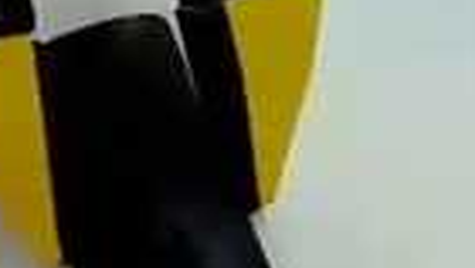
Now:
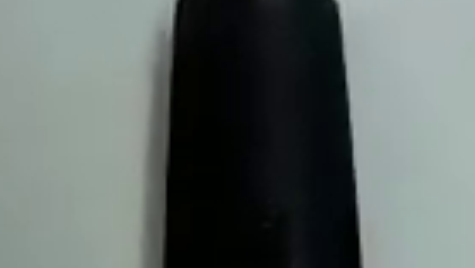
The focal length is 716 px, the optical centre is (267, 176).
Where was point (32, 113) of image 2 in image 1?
hidden
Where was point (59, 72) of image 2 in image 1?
hidden
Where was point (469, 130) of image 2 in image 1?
[406, 60]
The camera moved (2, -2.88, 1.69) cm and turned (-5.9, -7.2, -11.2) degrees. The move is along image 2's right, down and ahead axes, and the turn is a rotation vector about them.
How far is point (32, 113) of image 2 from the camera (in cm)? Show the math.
Match in image 1: hidden, so can't triangulate
Depth by eye ≈ 15.8 cm
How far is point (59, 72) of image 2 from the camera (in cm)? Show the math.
Match in image 1: hidden, so can't triangulate
Depth by eye ≈ 16.3 cm
